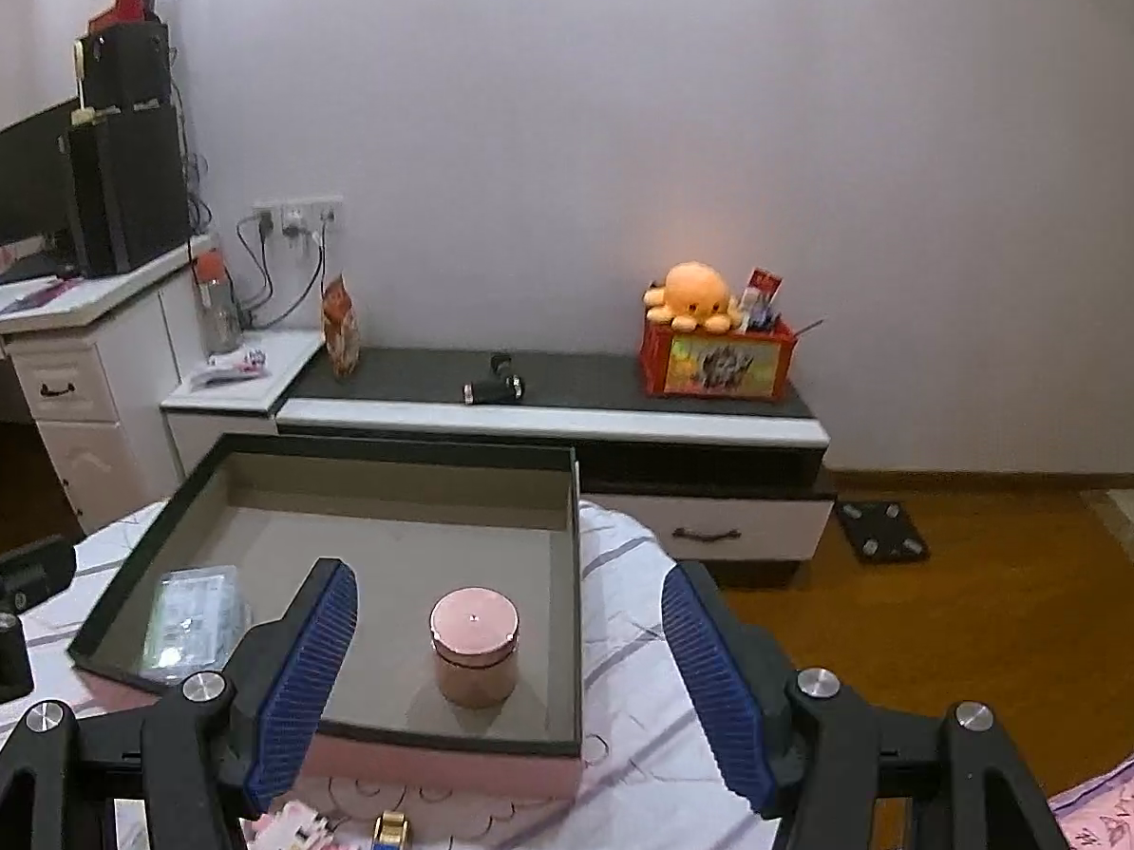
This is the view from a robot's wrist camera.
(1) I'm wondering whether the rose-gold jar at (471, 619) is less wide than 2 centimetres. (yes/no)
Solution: No
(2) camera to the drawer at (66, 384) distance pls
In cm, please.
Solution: 97.3
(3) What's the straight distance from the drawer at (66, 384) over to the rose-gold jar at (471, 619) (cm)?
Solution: 115.1
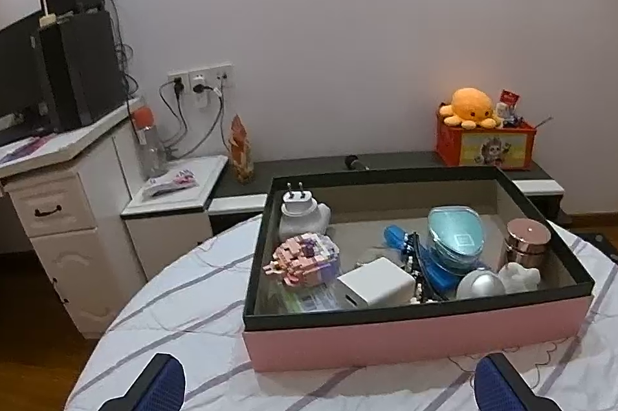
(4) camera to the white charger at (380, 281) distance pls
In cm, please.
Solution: 29.4
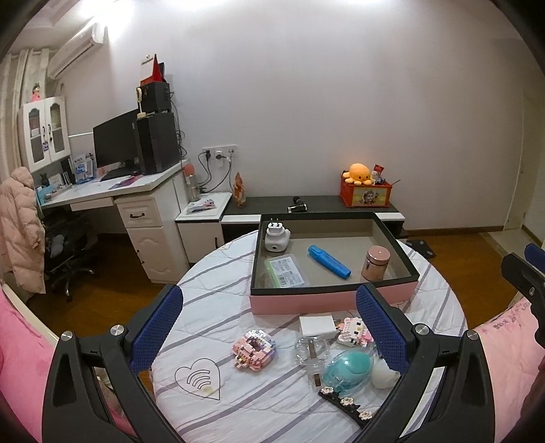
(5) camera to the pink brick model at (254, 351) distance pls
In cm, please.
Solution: 23.4
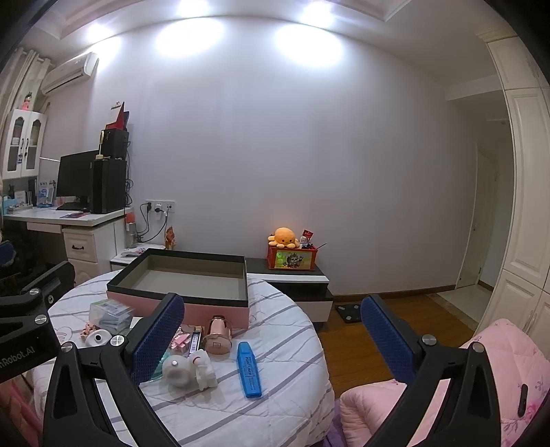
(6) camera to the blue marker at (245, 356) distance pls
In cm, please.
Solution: 27.0
